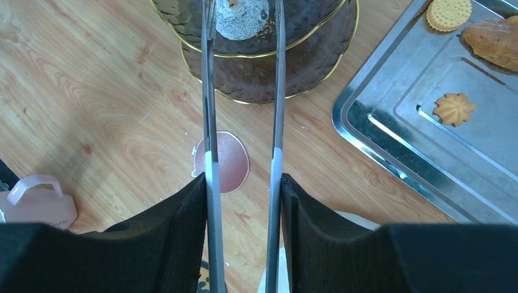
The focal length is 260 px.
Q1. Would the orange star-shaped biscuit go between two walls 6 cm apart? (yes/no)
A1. yes

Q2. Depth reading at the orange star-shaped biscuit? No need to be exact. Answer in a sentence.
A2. The camera is 33 cm from the orange star-shaped biscuit.

